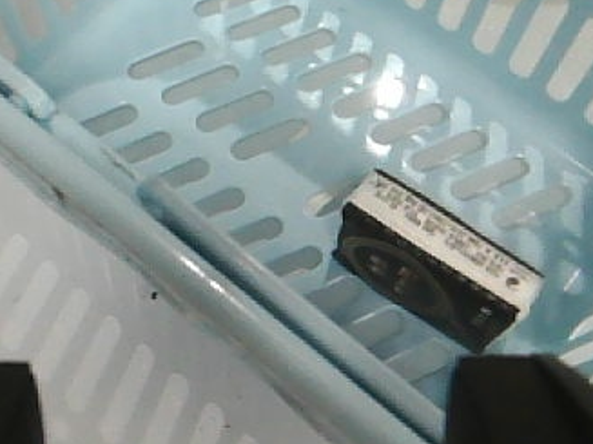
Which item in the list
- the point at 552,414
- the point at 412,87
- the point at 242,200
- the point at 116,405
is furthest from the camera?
the point at 412,87

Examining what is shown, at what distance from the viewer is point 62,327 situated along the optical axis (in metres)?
0.38

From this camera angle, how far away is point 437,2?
40.1cm

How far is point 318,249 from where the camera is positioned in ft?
1.28

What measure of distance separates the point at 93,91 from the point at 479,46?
6.99 inches

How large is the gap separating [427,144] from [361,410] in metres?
0.24

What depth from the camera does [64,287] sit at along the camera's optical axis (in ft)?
1.27

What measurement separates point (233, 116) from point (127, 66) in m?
0.06

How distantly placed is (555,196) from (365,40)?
114 mm

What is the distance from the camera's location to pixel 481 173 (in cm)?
40.9

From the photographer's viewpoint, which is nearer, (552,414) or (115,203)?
(552,414)

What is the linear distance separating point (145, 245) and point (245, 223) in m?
0.19

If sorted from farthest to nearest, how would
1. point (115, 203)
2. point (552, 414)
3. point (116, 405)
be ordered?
1. point (116, 405)
2. point (115, 203)
3. point (552, 414)

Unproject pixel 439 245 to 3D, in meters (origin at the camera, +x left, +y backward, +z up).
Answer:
(-0.052, -0.335, -0.008)

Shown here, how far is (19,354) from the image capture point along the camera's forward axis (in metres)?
0.38

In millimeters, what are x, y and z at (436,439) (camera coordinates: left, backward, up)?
(-28, -185, -44)

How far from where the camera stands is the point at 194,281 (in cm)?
19.7

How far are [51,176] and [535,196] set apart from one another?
0.849 ft

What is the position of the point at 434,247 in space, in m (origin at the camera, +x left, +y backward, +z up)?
(-0.050, -0.334, -0.009)

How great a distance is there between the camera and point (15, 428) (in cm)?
9.9

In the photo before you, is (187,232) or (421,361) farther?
(421,361)

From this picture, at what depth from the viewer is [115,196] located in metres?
0.20
